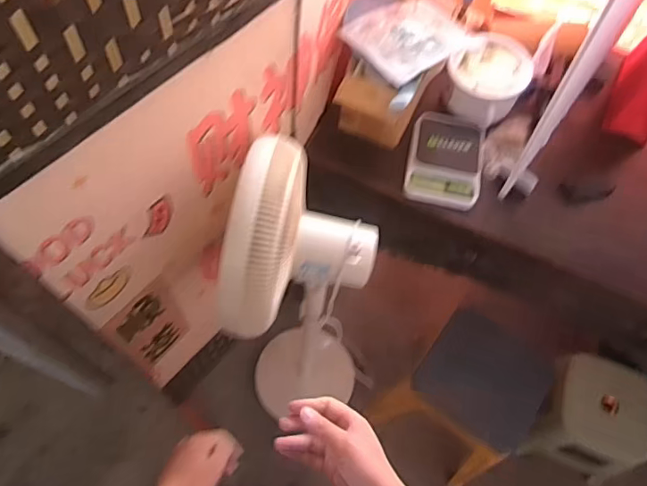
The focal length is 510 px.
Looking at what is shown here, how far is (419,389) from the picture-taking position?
1269mm

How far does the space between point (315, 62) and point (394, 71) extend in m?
0.143

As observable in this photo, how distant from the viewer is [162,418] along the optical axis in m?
1.611

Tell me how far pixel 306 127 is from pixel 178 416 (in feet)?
3.511

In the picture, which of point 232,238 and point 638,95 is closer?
point 232,238

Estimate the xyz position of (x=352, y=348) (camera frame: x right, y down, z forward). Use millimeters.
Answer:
(106, 386, 1859)

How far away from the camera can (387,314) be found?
1955mm

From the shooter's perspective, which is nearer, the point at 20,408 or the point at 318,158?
the point at 318,158

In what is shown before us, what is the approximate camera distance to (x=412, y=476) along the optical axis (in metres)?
1.583

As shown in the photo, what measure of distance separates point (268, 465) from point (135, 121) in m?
1.408

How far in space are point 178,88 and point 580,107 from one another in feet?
3.263

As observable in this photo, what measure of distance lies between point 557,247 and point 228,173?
2.175 ft

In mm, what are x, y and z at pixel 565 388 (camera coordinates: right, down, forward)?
(654, 393, 1398)

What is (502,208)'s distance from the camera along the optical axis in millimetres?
1053

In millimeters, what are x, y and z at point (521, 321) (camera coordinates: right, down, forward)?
(508, 200, 1322)

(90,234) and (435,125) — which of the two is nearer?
(90,234)

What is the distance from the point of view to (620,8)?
1039 mm

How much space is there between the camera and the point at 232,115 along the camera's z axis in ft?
2.476

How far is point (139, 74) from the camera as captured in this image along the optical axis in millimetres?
565

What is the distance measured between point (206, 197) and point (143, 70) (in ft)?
1.031

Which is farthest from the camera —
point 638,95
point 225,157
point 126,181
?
point 638,95

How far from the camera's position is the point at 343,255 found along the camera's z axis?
0.812 meters

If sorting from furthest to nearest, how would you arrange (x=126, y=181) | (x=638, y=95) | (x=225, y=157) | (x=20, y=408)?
(x=20, y=408)
(x=638, y=95)
(x=225, y=157)
(x=126, y=181)
